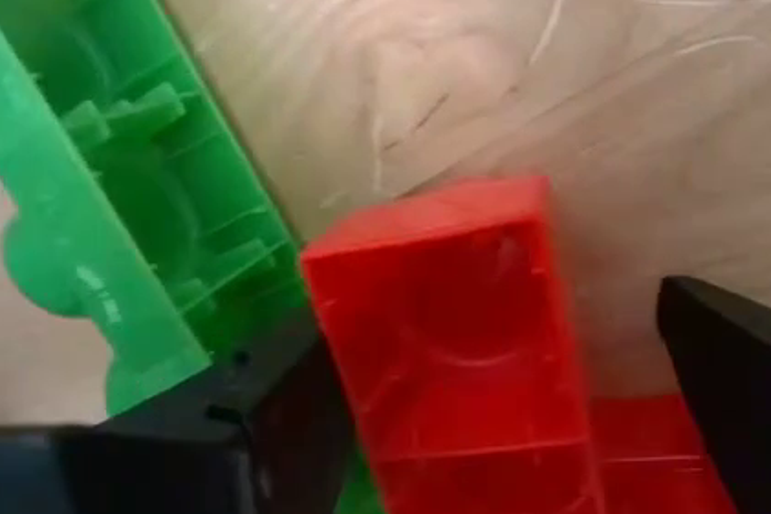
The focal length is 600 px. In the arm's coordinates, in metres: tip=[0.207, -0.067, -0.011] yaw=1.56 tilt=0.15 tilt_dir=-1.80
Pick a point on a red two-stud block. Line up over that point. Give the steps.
Red two-stud block: at (431, 277)
Going straight down, the gripper lands at: (517, 306)
Offset right in the image ≈ -0.011 m
Offset up in the image ≈ 0.018 m
Image right, in the arm's axes = (cos(yaw), sin(yaw)) = (cos(1.56), sin(1.56)) = (0.011, 1.000)
Image up, in the arm's axes = (-sin(yaw), cos(yaw)) = (-1.000, 0.011)
Move = offset right × image right + offset up × image up = -0.011 × (0.011, 1.000) + 0.018 × (-1.000, 0.011) = (-0.018, -0.011) m
Target = tip + move = (0.207, -0.067) + (-0.018, -0.011) = (0.189, -0.078) m
Distance to move = √((-0.018)² + (-0.011)²) = 0.021 m
Lined up to begin with (within 0.02 m)? 0.021 ≥ 0.02, so no
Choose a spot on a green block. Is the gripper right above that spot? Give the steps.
Green block: at (48, 88)
Going straight down, the gripper lands at: (517, 306)
Offset right in the image ≈ -0.073 m
Offset up in the image ≈ 0.040 m
Image right, in the arm's axes = (cos(yaw), sin(yaw)) = (cos(1.56), sin(1.56)) = (0.011, 1.000)
Image up, in the arm's axes = (-sin(yaw), cos(yaw)) = (-1.000, 0.011)
Move = offset right × image right + offset up × image up = -0.073 × (0.011, 1.000) + 0.040 × (-1.000, 0.011) = (-0.041, -0.073) m
Target = tip + move = (0.207, -0.067) + (-0.041, -0.073) = (0.166, -0.140) m
Distance to move = √((-0.041)² + (-0.073)²) = 0.084 m
Lined up (within 0.02 m)? 0.084 ≥ 0.02, so no
